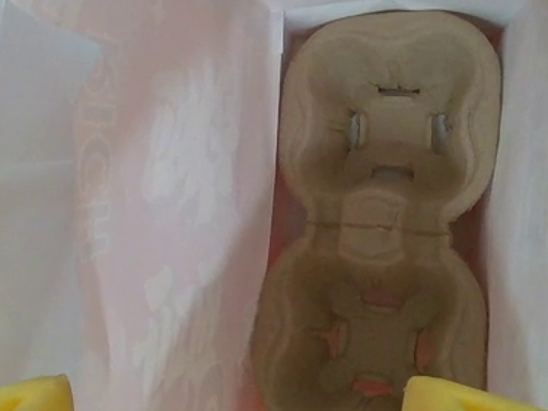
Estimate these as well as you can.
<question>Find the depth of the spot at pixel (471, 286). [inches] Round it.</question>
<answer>Roughly 10 inches.</answer>
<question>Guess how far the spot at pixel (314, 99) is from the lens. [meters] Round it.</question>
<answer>Roughly 0.28 meters.</answer>
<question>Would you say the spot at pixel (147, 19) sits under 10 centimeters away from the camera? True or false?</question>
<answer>False.</answer>
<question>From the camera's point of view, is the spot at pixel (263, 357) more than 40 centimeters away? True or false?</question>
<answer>False.</answer>
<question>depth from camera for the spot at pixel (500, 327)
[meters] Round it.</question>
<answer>Roughly 0.24 meters.</answer>
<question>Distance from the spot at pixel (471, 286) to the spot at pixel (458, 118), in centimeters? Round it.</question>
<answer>Roughly 8 centimeters.</answer>
